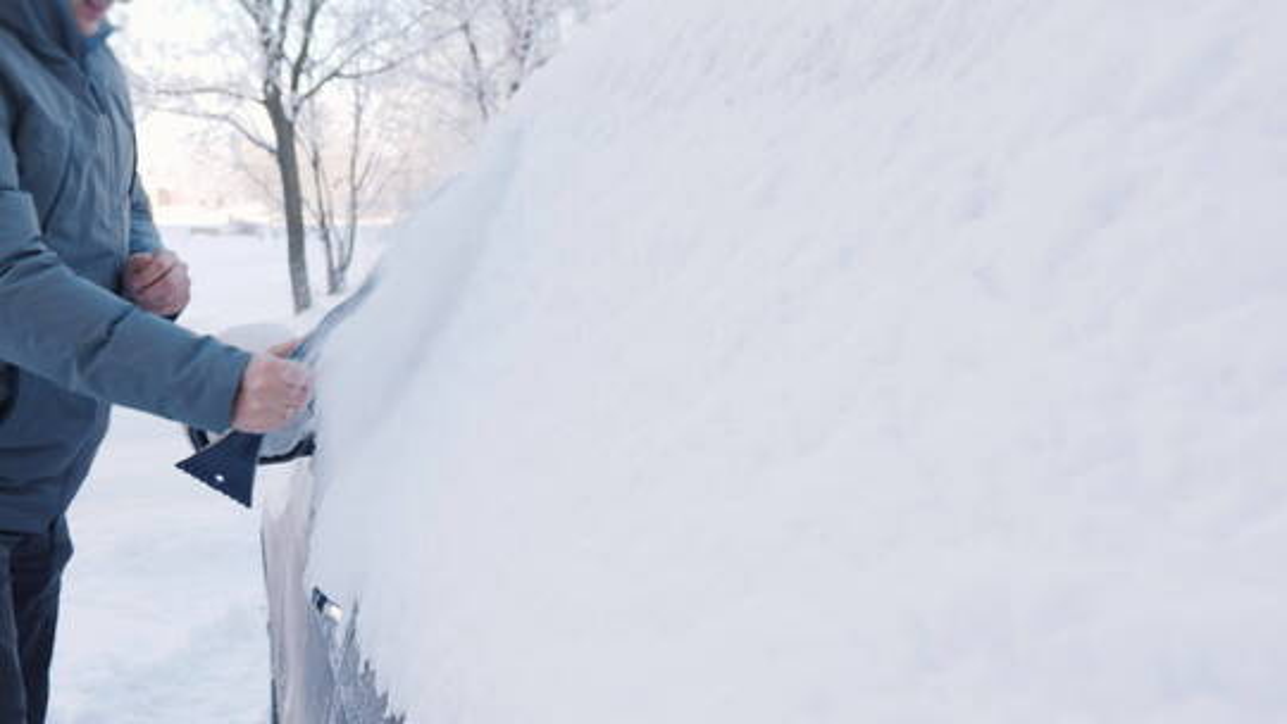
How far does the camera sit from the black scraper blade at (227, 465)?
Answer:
1.96 m.
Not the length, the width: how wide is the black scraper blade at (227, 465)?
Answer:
0.10 m.
